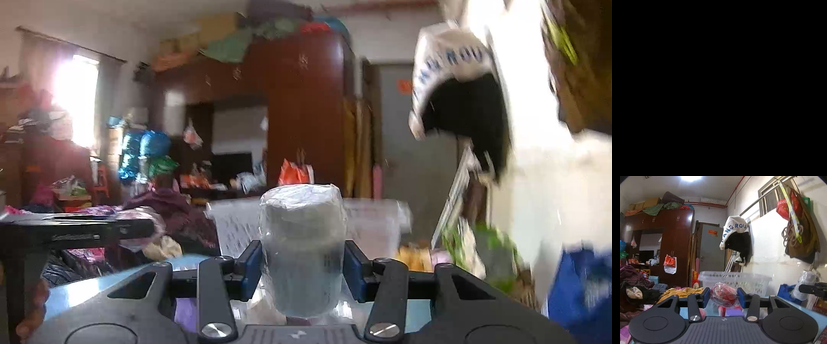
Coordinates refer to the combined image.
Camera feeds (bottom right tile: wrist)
Query: How far is the point at (x=757, y=220) from me, looking through this camera, in m?
Result: 1.30 meters
Query: What's the depth to the red notice at (x=712, y=232), in m?
Result: 2.73 meters
Query: What's the spatial distance between the point at (x=755, y=235) and the red notice at (x=712, y=232), in m?
Result: 1.68 meters
Query: What depth does the camera see the point at (x=725, y=215) at, in m?
Result: 2.99 meters
Query: Distance between the point at (x=725, y=215) and the basket at (x=736, y=279) please
(in m)
Result: 3.25 meters
Query: depth check: the point at (x=721, y=196) vs the basket at (x=736, y=279), which is farther
Result: the point at (x=721, y=196)
